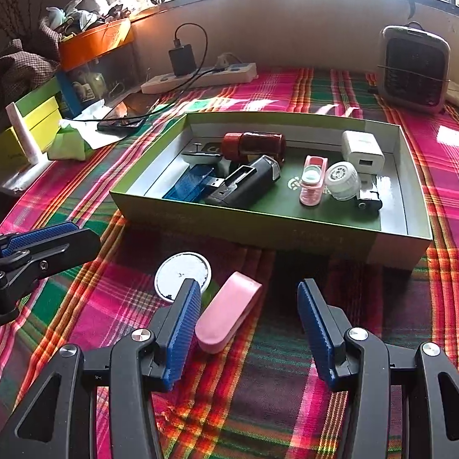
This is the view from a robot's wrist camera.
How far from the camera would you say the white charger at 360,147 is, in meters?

I'd estimate 0.196 m.

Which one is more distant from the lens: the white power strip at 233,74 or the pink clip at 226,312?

The white power strip is further away.

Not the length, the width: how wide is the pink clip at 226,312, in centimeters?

Around 2.0 cm, I'd say.

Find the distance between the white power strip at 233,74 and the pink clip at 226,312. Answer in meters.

About 0.454 m apart.

